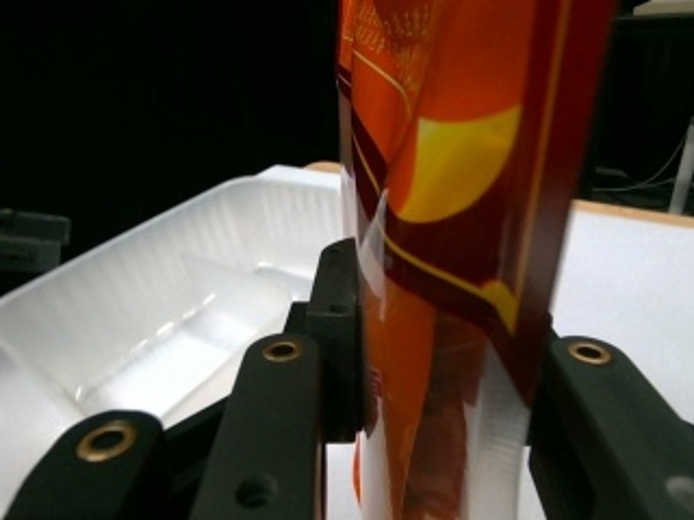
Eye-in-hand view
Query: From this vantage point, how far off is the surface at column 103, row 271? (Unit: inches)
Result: It's about 14.0 in away.
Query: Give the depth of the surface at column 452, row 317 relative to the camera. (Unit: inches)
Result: The depth is 2.2 in.
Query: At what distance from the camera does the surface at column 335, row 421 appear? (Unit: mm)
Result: The depth is 84 mm.
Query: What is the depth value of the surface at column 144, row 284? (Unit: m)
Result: The surface at column 144, row 284 sits about 0.382 m away.
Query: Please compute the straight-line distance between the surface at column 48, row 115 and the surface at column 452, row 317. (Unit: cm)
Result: My estimate is 122.0 cm.
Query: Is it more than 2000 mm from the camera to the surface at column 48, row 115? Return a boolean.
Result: false
